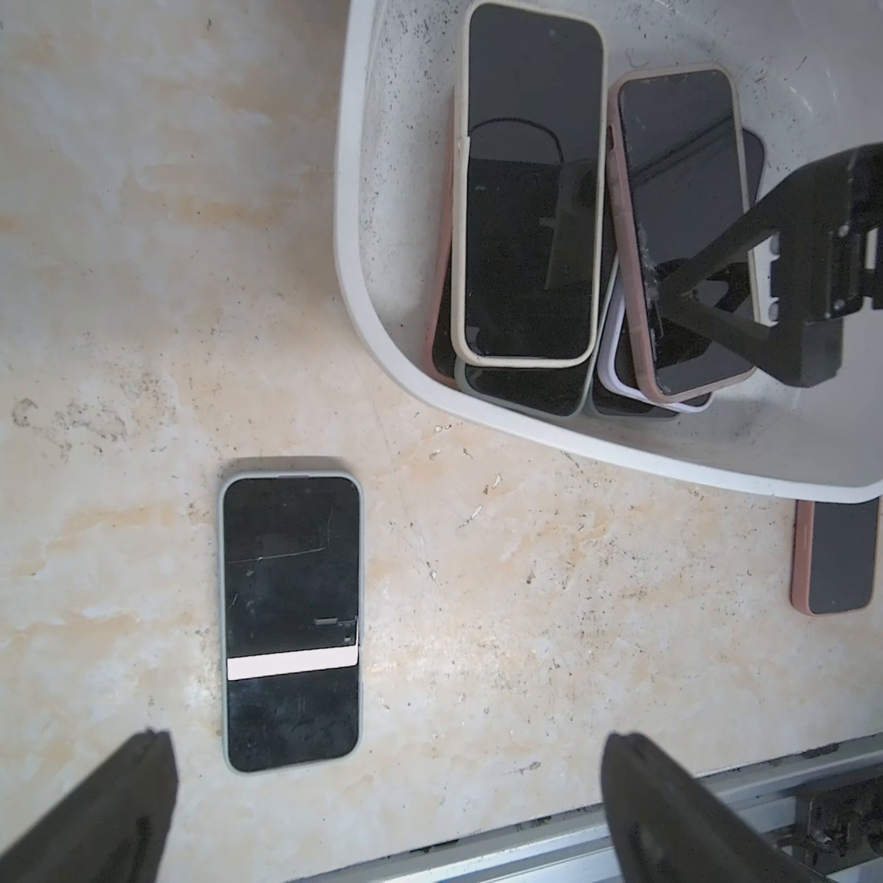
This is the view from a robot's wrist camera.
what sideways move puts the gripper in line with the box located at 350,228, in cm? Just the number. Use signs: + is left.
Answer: 0.7
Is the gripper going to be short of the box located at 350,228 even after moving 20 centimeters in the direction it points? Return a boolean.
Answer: false
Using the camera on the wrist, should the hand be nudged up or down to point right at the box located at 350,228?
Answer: up
